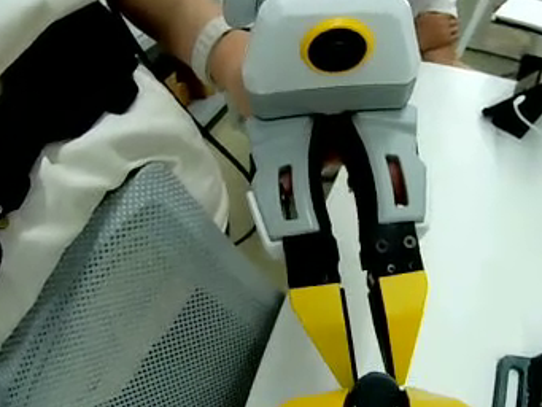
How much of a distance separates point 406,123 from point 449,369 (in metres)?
0.19

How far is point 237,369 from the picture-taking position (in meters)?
0.27

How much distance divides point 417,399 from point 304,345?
0.565 feet

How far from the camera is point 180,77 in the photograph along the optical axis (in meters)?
1.72

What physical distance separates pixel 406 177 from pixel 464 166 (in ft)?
0.85

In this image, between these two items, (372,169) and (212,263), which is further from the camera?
(212,263)

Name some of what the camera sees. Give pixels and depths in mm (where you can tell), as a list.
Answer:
- small dark rubber stopper [379,395]: 106 mm
- grey mesh chair [115,355]

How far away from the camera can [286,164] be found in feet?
0.50

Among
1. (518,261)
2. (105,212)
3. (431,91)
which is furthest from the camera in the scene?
(431,91)

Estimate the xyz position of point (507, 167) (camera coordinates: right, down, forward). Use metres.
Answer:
(0.277, -0.049, 0.329)

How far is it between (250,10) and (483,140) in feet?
1.19

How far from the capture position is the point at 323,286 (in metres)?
0.13

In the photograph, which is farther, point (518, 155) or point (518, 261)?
point (518, 155)

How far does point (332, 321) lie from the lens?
0.413ft

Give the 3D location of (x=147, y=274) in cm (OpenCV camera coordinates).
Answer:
(-8.8, 4.6, 22.1)

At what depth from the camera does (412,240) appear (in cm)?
13.1

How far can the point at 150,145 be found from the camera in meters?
0.21

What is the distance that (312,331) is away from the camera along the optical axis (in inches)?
5.02
